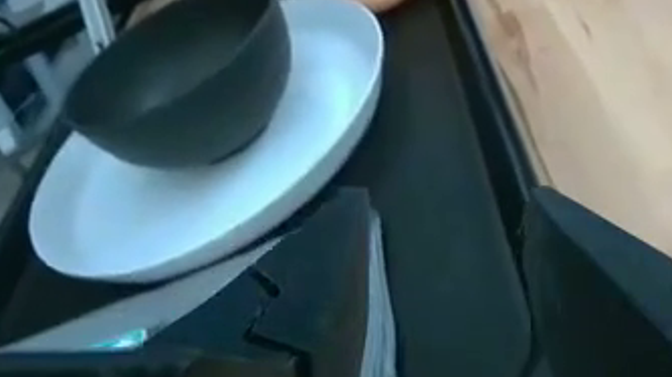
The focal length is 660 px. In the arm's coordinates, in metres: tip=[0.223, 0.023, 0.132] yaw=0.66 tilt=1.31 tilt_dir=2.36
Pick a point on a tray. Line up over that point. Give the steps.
Tray: at (453, 214)
Spot straight below the gripper: below the picture
Offset right in the picture ≈ -0.053 m
Offset up in the picture ≈ 0.151 m
Picture right, in the arm's axes = (cos(yaw), sin(yaw)) = (cos(0.66), sin(0.66)) = (0.790, 0.613)
Picture up, in the arm's axes = (-sin(yaw), cos(yaw)) = (-0.613, 0.790)
Move = offset right × picture right + offset up × picture up = -0.053 × (0.790, 0.613) + 0.151 × (-0.613, 0.790) = (-0.134, 0.087) m
New position = tip + move = (0.223, 0.023) + (-0.134, 0.087) = (0.089, 0.110) m
Length of the move = √((-0.134)² + 0.087²) = 0.160 m
Lined up already (within 0.02 m)? 0.160 ≥ 0.02, so no
